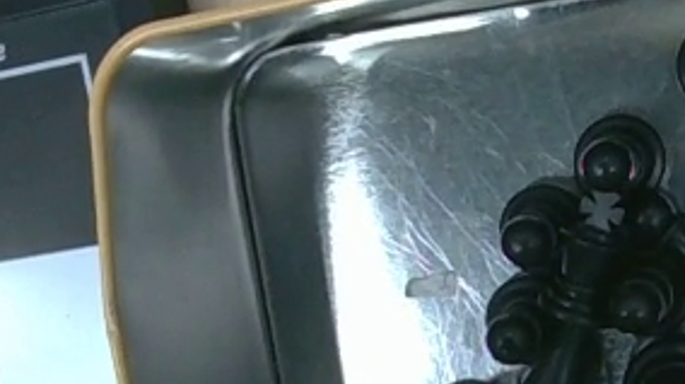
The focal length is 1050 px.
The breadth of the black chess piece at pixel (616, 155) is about 1.4 cm.
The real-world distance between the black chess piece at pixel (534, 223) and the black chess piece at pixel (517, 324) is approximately 1.7 cm.
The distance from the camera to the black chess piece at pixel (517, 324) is 17.2 cm.
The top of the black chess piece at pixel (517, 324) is 1.8 cm above the work surface.
